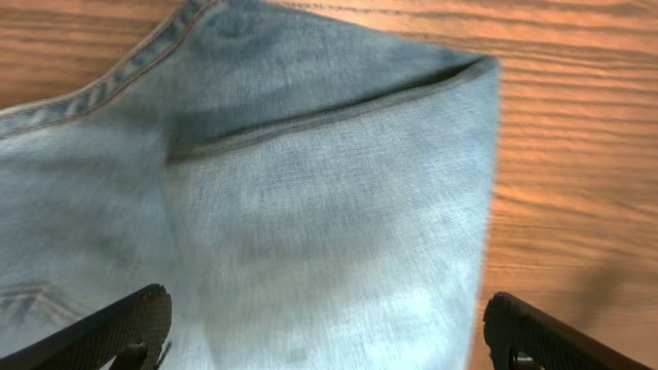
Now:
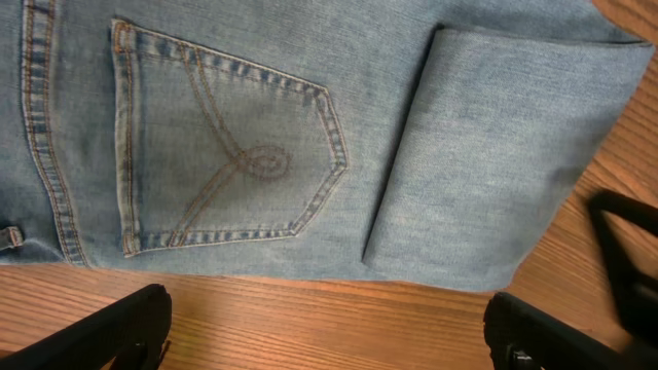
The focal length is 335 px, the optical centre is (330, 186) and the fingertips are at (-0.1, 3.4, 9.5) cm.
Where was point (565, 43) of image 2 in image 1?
[343, 118]
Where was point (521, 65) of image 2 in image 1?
[296, 170]
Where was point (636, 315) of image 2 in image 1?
out of view
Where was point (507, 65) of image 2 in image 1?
[274, 178]
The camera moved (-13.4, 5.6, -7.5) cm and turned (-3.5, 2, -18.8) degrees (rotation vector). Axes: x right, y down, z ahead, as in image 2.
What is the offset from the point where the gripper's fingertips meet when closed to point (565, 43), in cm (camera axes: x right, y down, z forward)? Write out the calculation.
In image 1: (343, 118)
Lens distortion: small
Without the rotation = (343, 118) rotated by (3.5, -2, 18.8) degrees = (356, 103)
Disparity in x = 356 − 565 = -209 px
Pixels from centre = 356 − 330 = 26 px
Depth = (focal length × move right − pixels from centre × move ahead) / disparity = (335 × (-13.4) − 26 × (-7.5)) / (-209) = (-4489 − (-195)) / (-209) = -4294 / (-209) = 20.5 cm
Right of the camera ≈ 14.6 cm
Down from the camera ≈ -8.9 cm
From the fingertips = (right, down, depth) − fingertips = (14.6, -8.9, 20.5) − (-0.1, 3.4, 9.5) = (14.7, -12.3, 11.0) cm
Would the fingertips close on that exact spot? no
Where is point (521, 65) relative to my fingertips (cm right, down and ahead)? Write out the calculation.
In image 1: (296, 170)
Lens distortion: small
Without the rotation = (296, 170) rotated by (3.5, -2, 18.8) degrees = (295, 138)
Disparity in x = 295 − 521 = -226 px
Pixels from centre = 295 − 330 = -35 px
Depth = (focal length × move right − pixels from centre × move ahead) / disparity = (335 × (-13.4) − (-35) × (-7.5)) / (-226) = (-4489 − 262.5) / (-226) = -4751.5 / (-226) = 21.0 cm
Right of the camera ≈ 12.1 cm
Down from the camera ≈ -7.7 cm
From the fingertips = (right, down, depth) − fingertips = (12.1, -7.7, 21.0) − (-0.1, 3.4, 9.5) = (12.2, -11.1, 11.5) cm
Would the fingertips close on that exact spot? no
